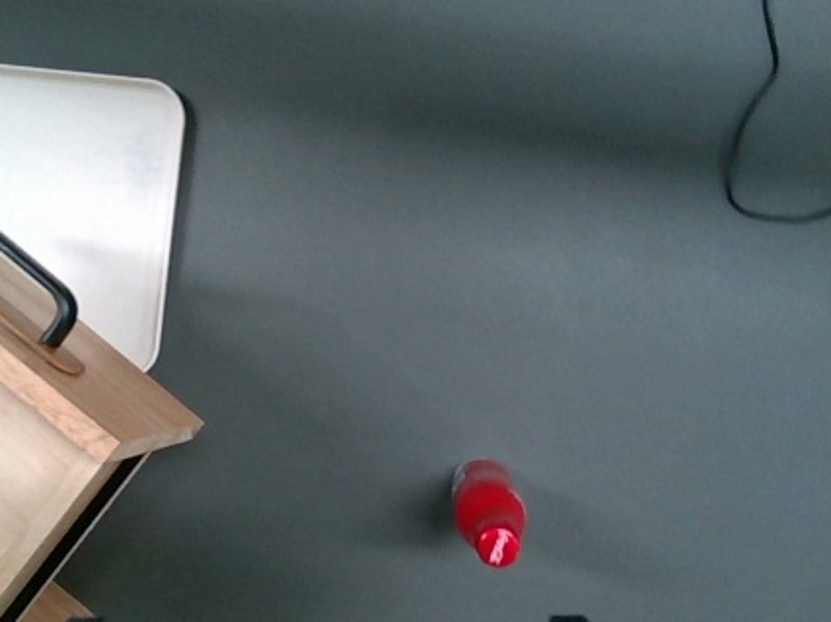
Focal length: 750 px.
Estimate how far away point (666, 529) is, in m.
0.657
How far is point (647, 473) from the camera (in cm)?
65.4
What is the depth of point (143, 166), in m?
0.669
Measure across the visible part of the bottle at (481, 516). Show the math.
Real size ≈ 5.1 cm
Endpoints: (458, 527), (519, 499)
Size in the image = sqrt((519 - 458)^2 + (527 - 499)^2) = 67 px
